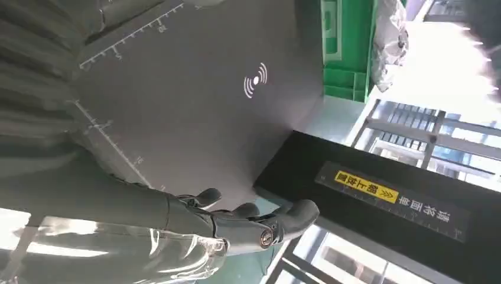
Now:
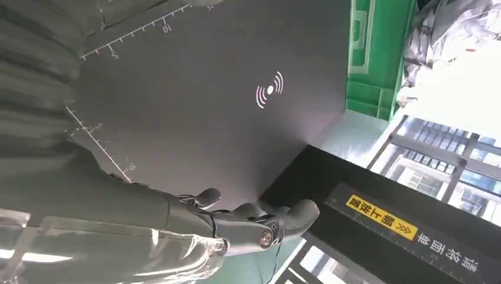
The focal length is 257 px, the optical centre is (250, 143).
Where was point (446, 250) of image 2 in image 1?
[424, 207]
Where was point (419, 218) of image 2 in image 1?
[399, 183]
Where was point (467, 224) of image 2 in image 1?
[441, 184]
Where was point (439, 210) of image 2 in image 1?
[417, 175]
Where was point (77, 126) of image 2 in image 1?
[88, 124]
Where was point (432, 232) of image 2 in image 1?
[411, 194]
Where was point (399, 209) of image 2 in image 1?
[382, 178]
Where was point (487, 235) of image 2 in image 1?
[455, 190]
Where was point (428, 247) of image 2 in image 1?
[408, 206]
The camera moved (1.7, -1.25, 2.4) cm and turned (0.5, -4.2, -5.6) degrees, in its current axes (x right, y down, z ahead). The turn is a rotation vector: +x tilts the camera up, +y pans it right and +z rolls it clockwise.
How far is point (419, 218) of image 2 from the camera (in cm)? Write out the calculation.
Same point in image 1: (399, 183)
Lens distortion: small
Corrected for the turn = (399, 183) rotated by (-0.5, 4.2, 5.6) degrees = (421, 203)
Shift in y = 203 - 218 = -15 px
Pixels from centre = 203 - 143 = 60 px
Depth = (focal length * move down - pixels from centre * move ahead) / shift = (257 * (-1.25) - 60 * 2.4) / (-15) = (-321.25 - 144) / (-15) = -465.25 / (-15) = 31.0 cm
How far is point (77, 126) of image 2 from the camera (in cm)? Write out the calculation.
Same point in image 1: (88, 124)
Lens distortion: small
Corrected for the turn = (88, 124) rotated by (-0.5, 4.2, 5.6) degrees = (116, 113)
Shift in x = 116 - 77 = 39 px
Pixels from centre = 116 - 250 = -134 px
Depth = (focal length * move right - pixels from centre * move ahead) / shift = (257 * 1.7 - (-134) * 2.4) / 39 = (436.9 - (-321.6)) / 39 = 758.5 / 39 = 19.4 cm
